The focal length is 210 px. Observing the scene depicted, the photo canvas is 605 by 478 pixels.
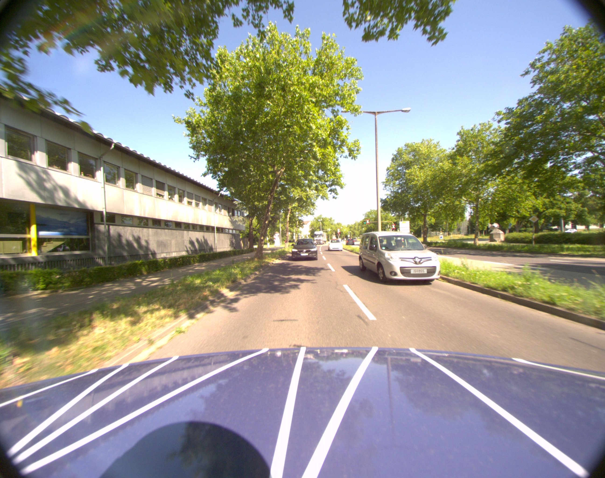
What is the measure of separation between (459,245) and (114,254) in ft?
116

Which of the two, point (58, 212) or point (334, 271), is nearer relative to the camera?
point (334, 271)

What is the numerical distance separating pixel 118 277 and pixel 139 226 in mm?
9400

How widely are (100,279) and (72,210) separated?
273 inches

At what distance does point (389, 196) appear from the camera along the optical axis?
37785mm

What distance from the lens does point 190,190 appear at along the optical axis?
77.5 ft

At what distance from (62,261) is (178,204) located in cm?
1079

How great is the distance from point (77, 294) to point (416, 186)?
37.6m

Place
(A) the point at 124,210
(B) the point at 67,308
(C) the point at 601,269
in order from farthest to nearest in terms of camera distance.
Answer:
(A) the point at 124,210 → (C) the point at 601,269 → (B) the point at 67,308

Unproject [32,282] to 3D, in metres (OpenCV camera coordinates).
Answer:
(-9.62, 1.47, 7.54)

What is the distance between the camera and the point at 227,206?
3334cm

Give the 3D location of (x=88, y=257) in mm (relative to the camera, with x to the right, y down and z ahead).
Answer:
(-13616, 1017, 13468)

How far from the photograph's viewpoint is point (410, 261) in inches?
294

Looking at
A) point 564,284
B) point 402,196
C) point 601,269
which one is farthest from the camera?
point 402,196

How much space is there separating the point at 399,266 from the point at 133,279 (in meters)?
12.4

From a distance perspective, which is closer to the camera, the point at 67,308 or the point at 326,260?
the point at 67,308

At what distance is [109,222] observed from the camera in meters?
15.4

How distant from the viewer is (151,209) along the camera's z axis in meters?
18.0

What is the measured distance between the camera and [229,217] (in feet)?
111

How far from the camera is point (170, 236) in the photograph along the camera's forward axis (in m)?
20.9

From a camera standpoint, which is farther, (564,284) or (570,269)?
(570,269)

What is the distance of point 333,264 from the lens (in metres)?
13.4

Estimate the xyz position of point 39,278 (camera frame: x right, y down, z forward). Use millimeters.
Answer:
(-9537, 1325, 7664)
